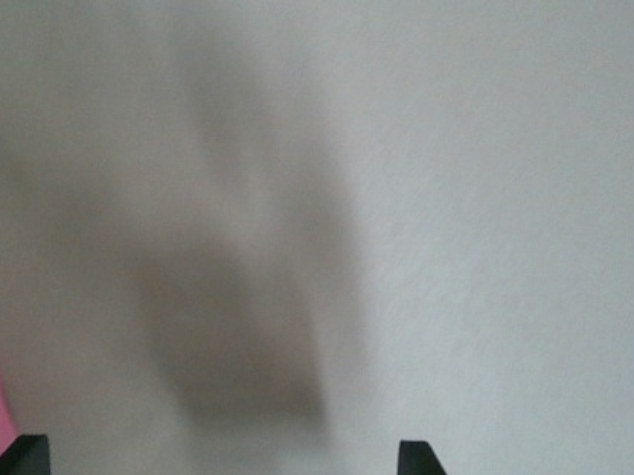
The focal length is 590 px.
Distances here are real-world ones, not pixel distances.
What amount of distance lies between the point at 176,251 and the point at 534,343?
0.18 meters

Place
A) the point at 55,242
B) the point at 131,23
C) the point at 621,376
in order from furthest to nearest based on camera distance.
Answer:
the point at 621,376 > the point at 55,242 > the point at 131,23

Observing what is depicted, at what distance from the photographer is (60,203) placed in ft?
0.81

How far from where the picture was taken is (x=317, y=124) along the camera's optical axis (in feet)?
0.82

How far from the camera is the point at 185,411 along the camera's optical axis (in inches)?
11.25

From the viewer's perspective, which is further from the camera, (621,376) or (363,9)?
(621,376)

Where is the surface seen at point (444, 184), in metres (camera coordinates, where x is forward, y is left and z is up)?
(0.266, -0.055, 0.023)

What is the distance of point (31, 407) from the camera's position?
275 mm

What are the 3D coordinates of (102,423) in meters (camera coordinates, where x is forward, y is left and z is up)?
(0.282, 0.106, -0.093)

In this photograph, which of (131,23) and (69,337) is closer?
(131,23)

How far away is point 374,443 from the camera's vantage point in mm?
305

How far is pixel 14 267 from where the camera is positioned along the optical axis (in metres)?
0.25

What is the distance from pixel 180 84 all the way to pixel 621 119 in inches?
7.44

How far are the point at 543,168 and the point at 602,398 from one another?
12.8cm

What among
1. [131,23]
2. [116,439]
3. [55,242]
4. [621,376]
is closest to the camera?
[131,23]

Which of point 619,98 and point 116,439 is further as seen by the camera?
point 116,439

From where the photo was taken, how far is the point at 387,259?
274mm

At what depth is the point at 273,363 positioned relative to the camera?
0.28m

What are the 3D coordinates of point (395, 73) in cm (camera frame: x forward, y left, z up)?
(24.9, -3.2, 6.8)

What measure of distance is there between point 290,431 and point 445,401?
0.08 metres

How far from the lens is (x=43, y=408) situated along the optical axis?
27.6cm

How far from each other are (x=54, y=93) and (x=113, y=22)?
3.8 cm

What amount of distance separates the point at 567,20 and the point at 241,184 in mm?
150
